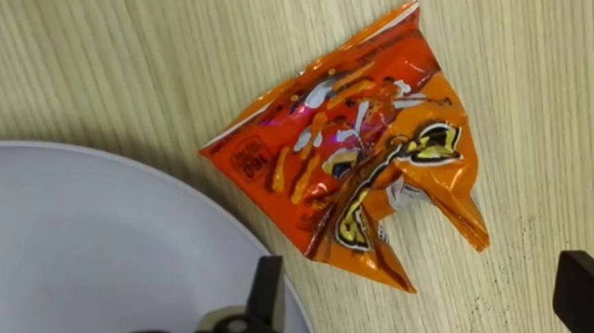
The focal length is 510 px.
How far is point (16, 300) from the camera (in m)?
0.237
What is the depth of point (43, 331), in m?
0.242
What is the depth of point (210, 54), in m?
0.233
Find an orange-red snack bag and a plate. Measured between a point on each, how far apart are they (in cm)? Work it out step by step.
Orange-red snack bag: at (349, 143), depth ≈ 20.2 cm
Plate: at (54, 250), depth ≈ 23.5 cm
Difference in the image plane ≈ 14.3 cm
Depth difference = 23.5 − 20.2 = 3.3 cm
Total distance = √(difference in the image plane² + depth difference²) = √(14.3² + 3.3²) = 14.7 cm
